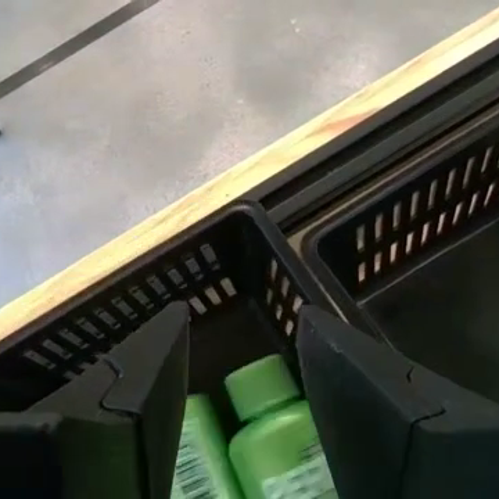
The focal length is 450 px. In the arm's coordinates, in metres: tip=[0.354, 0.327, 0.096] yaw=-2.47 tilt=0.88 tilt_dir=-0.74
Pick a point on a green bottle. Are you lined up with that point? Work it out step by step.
Green bottle: pixel (276, 455)
Where the gripper would land if lowered straight down: (258, 377)
Offset right in the image ≈ 0.004 m
Offset up in the image ≈ -0.025 m
Image right, in the arm's axes = (cos(yaw), sin(yaw)) = (cos(-2.47), sin(-2.47)) = (-0.783, -0.622)
Image up, in the arm's axes = (-sin(yaw), cos(yaw)) = (0.622, -0.783)
Move = offset right * image right + offset up * image up = 0.004 * (-0.783, -0.622) + (-0.025) * (0.622, -0.783) = (-0.019, 0.017) m
New position = tip + move = (0.354, 0.327) + (-0.019, 0.017) = (0.335, 0.344) m
Distance to move = sqrt((-0.019)^2 + 0.017^2) = 0.025 m
Lined up (within 0.02 m)? 0.025 >= 0.02, so no
